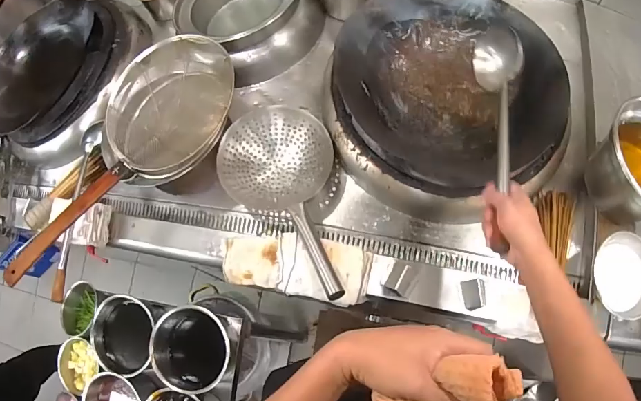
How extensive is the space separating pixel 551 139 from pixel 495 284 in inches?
12.62

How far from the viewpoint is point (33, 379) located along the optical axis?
5.514 feet

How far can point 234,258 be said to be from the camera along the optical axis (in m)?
0.832

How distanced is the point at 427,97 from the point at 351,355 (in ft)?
2.013

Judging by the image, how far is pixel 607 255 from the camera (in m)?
0.676

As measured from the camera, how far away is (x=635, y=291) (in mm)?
666

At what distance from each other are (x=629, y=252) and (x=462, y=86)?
0.480m

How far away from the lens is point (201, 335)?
2.766 ft

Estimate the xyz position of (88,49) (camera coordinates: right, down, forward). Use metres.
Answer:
(-0.622, -0.435, 0.977)

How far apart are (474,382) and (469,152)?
20.57 inches

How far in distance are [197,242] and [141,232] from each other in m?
0.145

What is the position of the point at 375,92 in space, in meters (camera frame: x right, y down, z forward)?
(0.102, -0.208, 0.795)

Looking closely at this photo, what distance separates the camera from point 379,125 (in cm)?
72.4

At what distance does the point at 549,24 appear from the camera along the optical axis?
100.3 cm

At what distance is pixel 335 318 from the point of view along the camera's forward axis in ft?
5.161

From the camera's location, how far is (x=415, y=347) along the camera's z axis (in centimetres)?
35.1

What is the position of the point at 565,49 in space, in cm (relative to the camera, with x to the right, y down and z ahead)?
(64.5, -44.7, 97.4)
